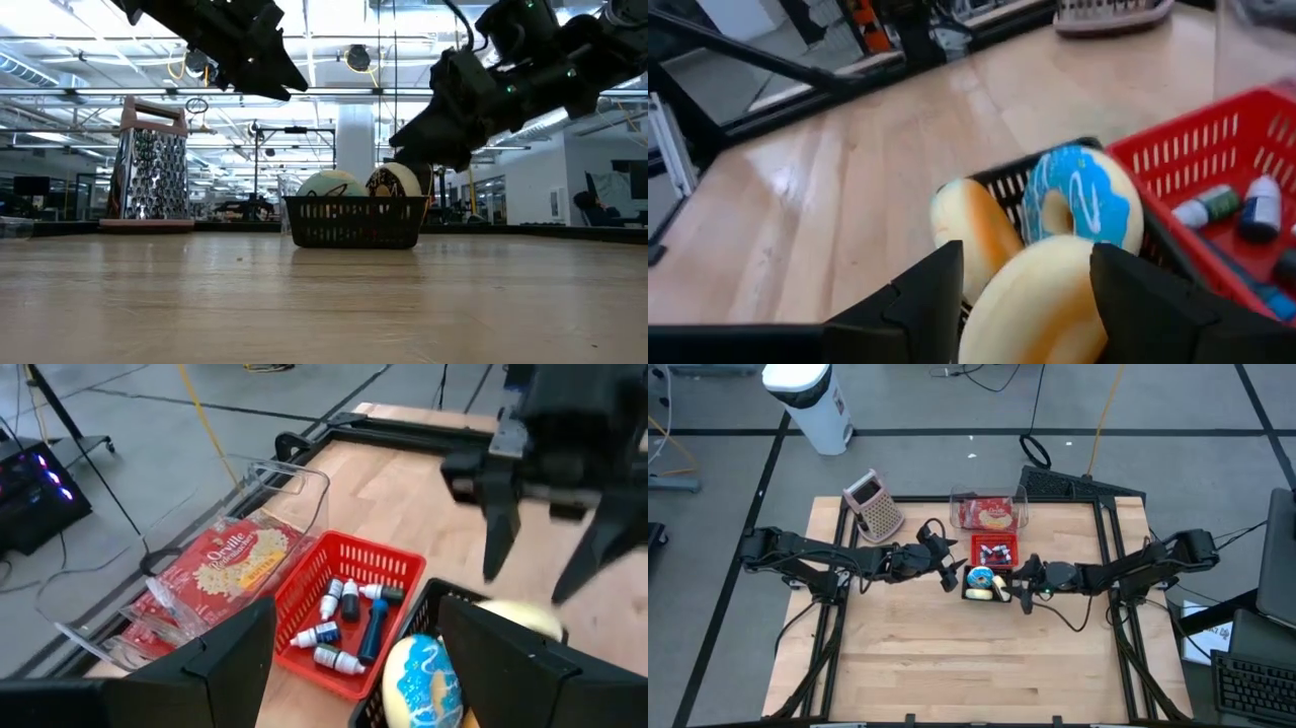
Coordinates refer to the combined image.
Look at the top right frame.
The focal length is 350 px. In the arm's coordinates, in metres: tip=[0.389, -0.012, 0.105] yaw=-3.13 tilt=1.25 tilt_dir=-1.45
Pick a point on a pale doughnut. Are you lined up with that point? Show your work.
Pale doughnut: pixel (1030, 309)
Going straight down, the gripper lands at: (1043, 300)
Offset right in the picture ≈ -0.006 m
Offset up in the picture ≈ -0.001 m
Picture right, in the arm's axes = (cos(yaw), sin(yaw)) = (cos(-3.13), sin(-3.13)) = (-1.000, -0.012)
Picture up, in the arm's axes = (-sin(yaw), cos(yaw)) = (0.012, -1.000)
Move = offset right × picture right + offset up × picture up = -0.006 × (-1.000, -0.012) + (-0.001) × (0.012, -1.000) = (0.006, 0.001) m
New position = tip + move = (0.389, -0.012) + (0.006, 0.001) = (0.395, -0.011) m
Distance to move = √(0.006² + 0.001²) = 0.006 m
Lined up (within 0.02 m)? 0.006 < 0.02, so yes
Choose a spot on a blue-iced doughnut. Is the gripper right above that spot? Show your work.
Blue-iced doughnut: pixel (1078, 209)
Going straight down, the gripper lands at: (1043, 300)
Offset right in the picture ≈ 0.022 m
Offset up in the picture ≈ 0.062 m
Picture right, in the arm's axes = (cos(yaw), sin(yaw)) = (cos(-3.13), sin(-3.13)) = (-1.000, -0.012)
Picture up, in the arm's axes = (-sin(yaw), cos(yaw)) = (0.012, -1.000)
Move = offset right × picture right + offset up × picture up = 0.022 × (-1.000, -0.012) + 0.062 × (0.012, -1.000) = (-0.021, -0.062) m
New position = tip + move = (0.389, -0.012) + (-0.021, -0.062) = (0.368, -0.074) m
Distance to move = √((-0.021)² + (-0.062)²) = 0.065 m
Lined up (within 0.02 m)? 0.065 ≥ 0.02, so no
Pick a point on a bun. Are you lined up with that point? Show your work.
Bun: pixel (972, 232)
Going straight down, the gripper lands at: (1043, 300)
Offset right in the picture ≈ -0.033 m
Offset up in the picture ≈ 0.053 m
Picture right, in the arm's axes = (cos(yaw), sin(yaw)) = (cos(-3.13), sin(-3.13)) = (-1.000, -0.012)
Picture up, in the arm's axes = (-sin(yaw), cos(yaw)) = (0.012, -1.000)
Move = offset right × picture right + offset up × picture up = -0.033 × (-1.000, -0.012) + 0.053 × (0.012, -1.000) = (0.034, -0.053) m
New position = tip + move = (0.389, -0.012) + (0.034, -0.053) = (0.423, -0.065) m
Distance to move = √(0.034² + (-0.053)²) = 0.063 m
Lined up (within 0.02 m)? 0.063 ≥ 0.02, so no
